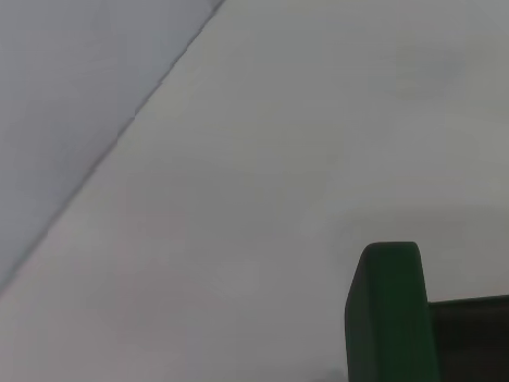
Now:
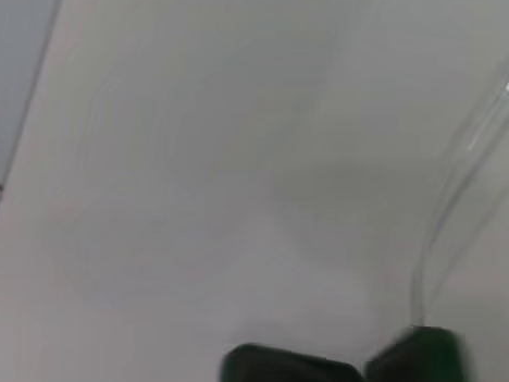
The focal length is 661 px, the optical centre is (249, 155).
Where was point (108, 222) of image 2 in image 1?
[302, 64]
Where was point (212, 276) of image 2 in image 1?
[385, 130]
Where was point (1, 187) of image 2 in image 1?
[216, 12]
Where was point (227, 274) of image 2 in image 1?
[399, 132]
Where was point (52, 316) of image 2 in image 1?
[231, 117]
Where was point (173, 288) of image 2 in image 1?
[345, 129]
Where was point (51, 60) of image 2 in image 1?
out of view
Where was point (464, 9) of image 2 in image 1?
out of view
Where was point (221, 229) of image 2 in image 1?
[405, 97]
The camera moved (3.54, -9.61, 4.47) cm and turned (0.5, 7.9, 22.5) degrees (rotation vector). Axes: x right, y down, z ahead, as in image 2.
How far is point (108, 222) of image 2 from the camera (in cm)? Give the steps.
In image 1: (302, 64)
Lens distortion: small
Corrected for the turn = (302, 64) rotated by (-0.5, -7.9, -22.5) degrees = (175, 74)
Shift in y = 74 − 222 = -148 px
Pixels from centre = 74 − 155 = -81 px
Depth = (focal length × move down − pixels from centre × move ahead) / shift = (661 × (-9.61) − (-81) × 4.47) / (-148) = (-6352.21 − (-362.07)) / (-148) = -5990.14 / (-148) = 40.5 cm
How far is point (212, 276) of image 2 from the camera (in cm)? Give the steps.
In image 1: (385, 130)
Lens distortion: small
Corrected for the turn = (385, 130) rotated by (-0.5, -7.9, -22.5) degrees = (276, 104)
Shift in y = 104 − 276 = -172 px
Pixels from centre = 104 − 155 = -51 px
Depth = (focal length × move down − pixels from centre × move ahead) / shift = (661 × (-9.61) − (-51) × 4.47) / (-172) = (-6352.21 − (-227.97)) / (-172) = -6124.24 / (-172) = 35.6 cm
